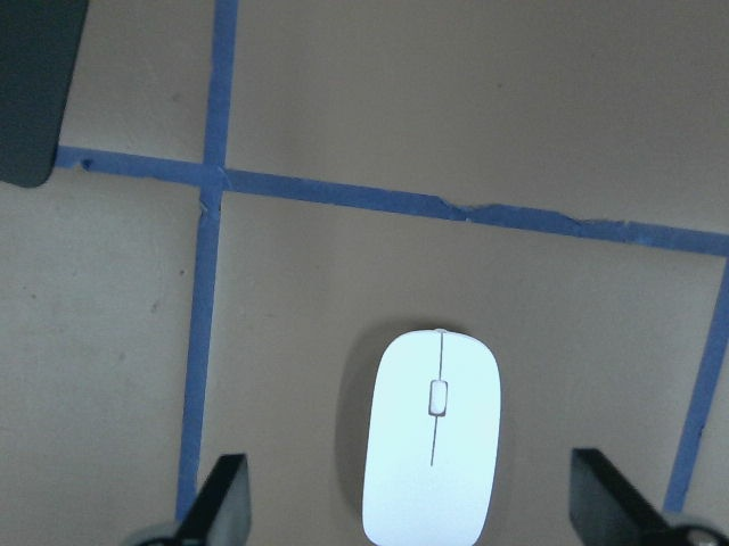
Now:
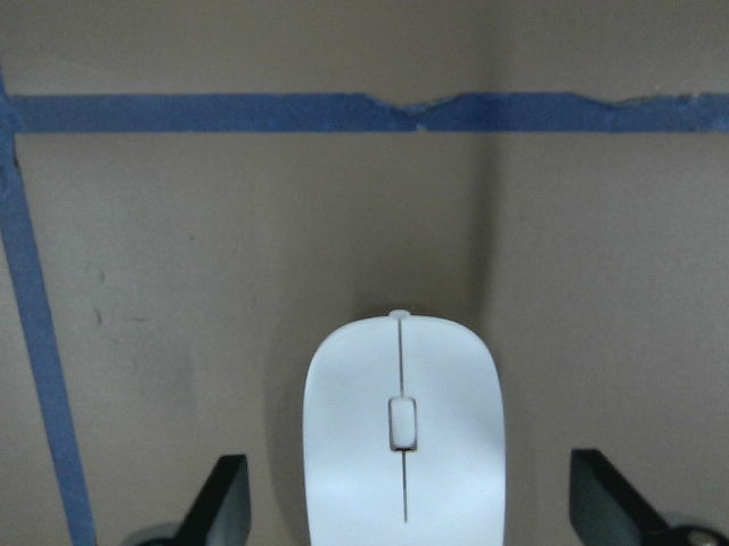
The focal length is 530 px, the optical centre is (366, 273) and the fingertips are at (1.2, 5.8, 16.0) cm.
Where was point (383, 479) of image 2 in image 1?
[421, 432]
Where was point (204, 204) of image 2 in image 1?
[329, 248]
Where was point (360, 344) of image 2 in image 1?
[416, 344]
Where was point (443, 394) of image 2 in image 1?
[465, 382]
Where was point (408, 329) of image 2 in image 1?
[447, 339]
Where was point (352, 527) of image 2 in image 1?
[396, 463]
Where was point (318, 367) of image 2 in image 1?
[388, 355]
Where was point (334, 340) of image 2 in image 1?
[400, 340]
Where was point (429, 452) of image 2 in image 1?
[453, 419]
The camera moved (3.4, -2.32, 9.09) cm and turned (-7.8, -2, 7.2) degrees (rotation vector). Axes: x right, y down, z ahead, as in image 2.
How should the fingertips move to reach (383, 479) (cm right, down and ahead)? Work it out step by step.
Match in image 1: (421, 432)
Lens distortion: small
Without the rotation = (421, 432) rotated by (7.8, 2, -7.2) degrees = (452, 348)
Disparity in y = 348 − 479 = -131 px
Pixels from centre = 348 − 273 = 75 px
Depth = (focal length × move down − pixels from centre × move ahead) / disparity = (530 × (-2.32) − 75 × 9.09) / (-131) = (-1229.6 − 681.75) / (-131) = -1911.35 / (-131) = 14.6 cm
Right of the camera = (x − centre x) × depth / focal length = (383 − 366) × 14.6 / 530 = 0.5 cm
Down from the camera = (y − centre y) × depth / focal length = (479 − 273) × 14.6 / 530 = 5.7 cm
Offset = (right, down, depth) − fingertips = (0.5, 5.7, 14.6) − (1.2, 5.8, 16.0) = (-0.7, -0.1, -1.4) cm
Is that point where the fingertips would close? yes
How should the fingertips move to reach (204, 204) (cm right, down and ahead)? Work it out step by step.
Match in image 1: (329, 248)
Lens distortion: small
Without the rotation = (329, 248) rotated by (7.8, 2, -7.2) degrees = (340, 179)
Disparity in x = 340 − 204 = 136 px
Pixels from centre = 340 − 366 = -26 px
Depth = (focal length × move right − pixels from centre × move ahead) / disparity = (530 × 3.4 − (-26) × 9.09) / 136 = (1802 − (-236.34)) / 136 = 2038.34 / 136 = 15.0 cm
Right of the camera = (x − centre x) × depth / focal length = (204 − 366) × 15.0 / 530 = -4.6 cm
Down from the camera = (y − centre y) × depth / focal length = (204 − 273) × 15.0 / 530 = -2.0 cm
Offset = (right, down, depth) − fingertips = (-4.6, -2.0, 15.0) − (1.2, 5.8, 16.0) = (-5.8, -7.8, -1.0) cm
Is that point where the fingertips would close? no
